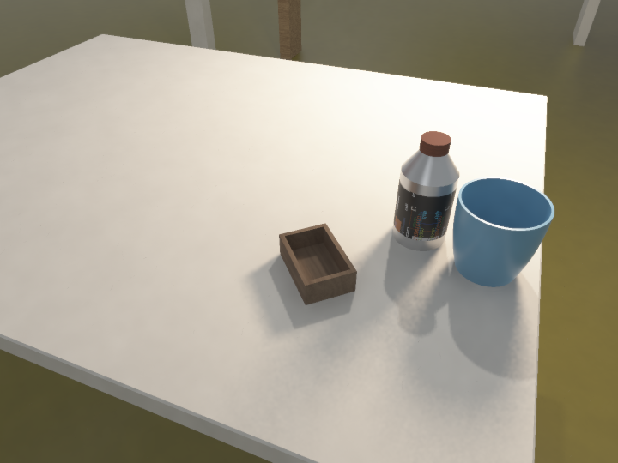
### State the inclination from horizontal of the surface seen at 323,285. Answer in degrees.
89 degrees.

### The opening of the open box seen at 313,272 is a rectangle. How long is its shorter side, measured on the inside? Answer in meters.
0.045 meters.

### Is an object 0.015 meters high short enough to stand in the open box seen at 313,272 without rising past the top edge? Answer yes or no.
Yes.

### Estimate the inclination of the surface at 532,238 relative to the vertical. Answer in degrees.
2 degrees.

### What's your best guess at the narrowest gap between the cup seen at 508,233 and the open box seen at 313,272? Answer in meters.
0.107 meters.

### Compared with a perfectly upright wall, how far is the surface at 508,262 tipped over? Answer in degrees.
8 degrees.

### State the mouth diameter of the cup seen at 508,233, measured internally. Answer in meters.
0.083 meters.

